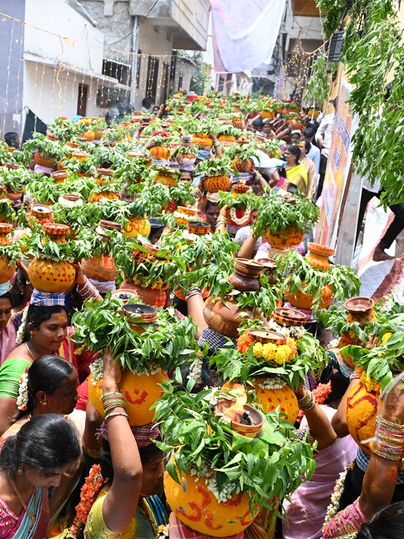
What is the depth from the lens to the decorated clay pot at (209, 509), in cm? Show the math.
Edge pixels: (163, 478), (258, 513)
Real size across the line of sight ≈ 33.6 cm
Size in the image = sqrt((258 - 163)^2 + (513 - 478)^2) = 101 px
Focal length ≈ 580 px
Distance = focal length * real size / size in the image = 580 * 33.6 / 101 = 193.0 cm
